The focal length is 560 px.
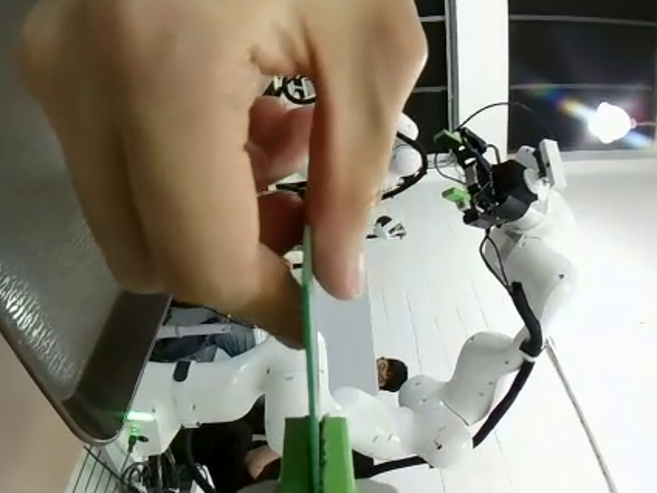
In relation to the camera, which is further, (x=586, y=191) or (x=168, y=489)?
(x=586, y=191)

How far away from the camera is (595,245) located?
425.8 cm

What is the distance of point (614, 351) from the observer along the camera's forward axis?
3301 mm

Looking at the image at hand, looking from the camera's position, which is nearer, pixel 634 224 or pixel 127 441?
pixel 127 441

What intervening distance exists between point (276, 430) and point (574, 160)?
550.3 cm

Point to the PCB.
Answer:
[309,346]

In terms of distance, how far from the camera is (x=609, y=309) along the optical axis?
142.38 inches

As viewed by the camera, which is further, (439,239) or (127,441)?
(439,239)

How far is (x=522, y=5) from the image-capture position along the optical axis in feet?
16.469

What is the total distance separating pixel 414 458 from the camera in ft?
3.419

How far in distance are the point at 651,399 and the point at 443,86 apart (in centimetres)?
381.7

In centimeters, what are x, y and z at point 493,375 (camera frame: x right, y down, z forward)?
(30.9, 23.9, 99.2)

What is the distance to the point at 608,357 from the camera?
10.710ft

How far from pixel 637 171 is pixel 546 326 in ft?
17.139

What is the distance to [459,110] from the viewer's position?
5.584 m

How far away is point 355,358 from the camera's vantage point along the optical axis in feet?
7.174

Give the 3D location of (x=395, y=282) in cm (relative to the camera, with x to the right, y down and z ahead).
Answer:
(51.6, 27.6, 424.6)

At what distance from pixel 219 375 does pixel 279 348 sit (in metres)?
0.116
